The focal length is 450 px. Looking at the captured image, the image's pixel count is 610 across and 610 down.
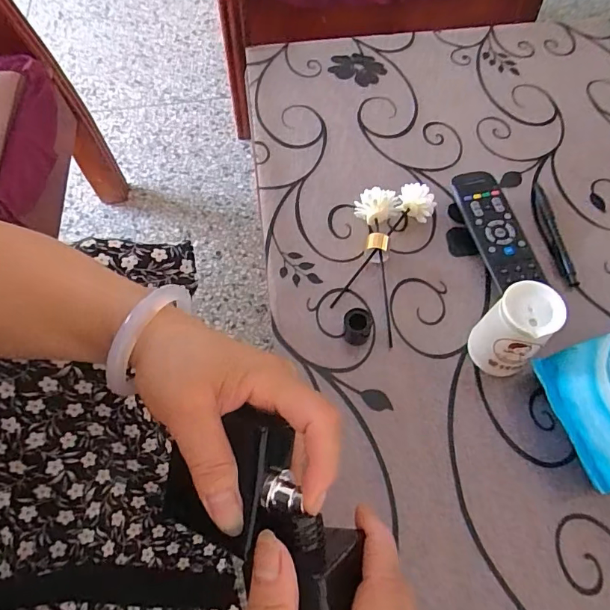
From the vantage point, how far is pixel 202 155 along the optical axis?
112.3 cm

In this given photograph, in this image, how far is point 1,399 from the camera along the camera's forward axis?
322mm

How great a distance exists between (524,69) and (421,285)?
394 millimetres

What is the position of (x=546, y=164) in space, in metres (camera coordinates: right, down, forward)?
(0.279, -0.163, 0.524)

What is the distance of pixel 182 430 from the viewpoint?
213 millimetres

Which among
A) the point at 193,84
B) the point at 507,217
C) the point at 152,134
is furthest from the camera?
the point at 193,84

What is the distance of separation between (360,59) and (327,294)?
15.56 inches

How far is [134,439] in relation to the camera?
37.4 centimetres

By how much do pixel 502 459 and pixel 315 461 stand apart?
0.737 ft

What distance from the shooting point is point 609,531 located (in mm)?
335

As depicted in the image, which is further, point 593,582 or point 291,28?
point 291,28

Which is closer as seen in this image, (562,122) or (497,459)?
(497,459)

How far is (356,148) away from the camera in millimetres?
549

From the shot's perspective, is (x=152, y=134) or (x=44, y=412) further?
(x=152, y=134)

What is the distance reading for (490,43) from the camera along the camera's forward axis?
2.116 ft

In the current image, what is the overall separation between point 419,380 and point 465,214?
0.607 feet

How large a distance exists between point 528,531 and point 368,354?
0.179 m

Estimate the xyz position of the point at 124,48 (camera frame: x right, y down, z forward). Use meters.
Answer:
(-0.538, -0.765, 1.351)

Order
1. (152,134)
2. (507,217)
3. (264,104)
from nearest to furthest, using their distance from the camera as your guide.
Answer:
(507,217) < (264,104) < (152,134)

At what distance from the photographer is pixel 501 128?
0.558 meters

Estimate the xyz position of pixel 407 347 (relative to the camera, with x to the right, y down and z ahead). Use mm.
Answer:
(94, 38, 412)

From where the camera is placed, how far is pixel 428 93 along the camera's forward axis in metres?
0.590

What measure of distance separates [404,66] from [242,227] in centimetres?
50.0
